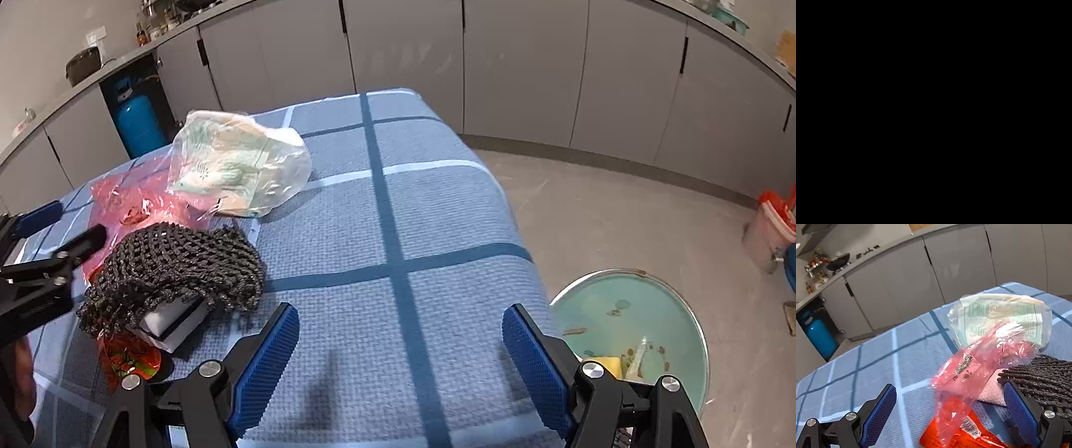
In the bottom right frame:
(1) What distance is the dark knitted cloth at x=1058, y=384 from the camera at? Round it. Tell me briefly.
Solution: Maybe 10 cm.
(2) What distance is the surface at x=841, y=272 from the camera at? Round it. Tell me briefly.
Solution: Maybe 115 cm.
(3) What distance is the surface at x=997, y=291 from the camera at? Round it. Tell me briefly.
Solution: Maybe 38 cm.
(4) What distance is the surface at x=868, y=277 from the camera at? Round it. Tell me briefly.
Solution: Maybe 117 cm.
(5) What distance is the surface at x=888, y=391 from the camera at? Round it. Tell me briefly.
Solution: Maybe 10 cm.
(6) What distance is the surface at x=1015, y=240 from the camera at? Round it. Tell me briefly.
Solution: Maybe 79 cm.
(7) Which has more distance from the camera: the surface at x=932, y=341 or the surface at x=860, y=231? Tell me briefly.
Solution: The surface at x=860, y=231 is the farther one.
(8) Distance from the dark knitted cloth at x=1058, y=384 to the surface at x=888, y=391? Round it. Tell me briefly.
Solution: It's about 14 cm.
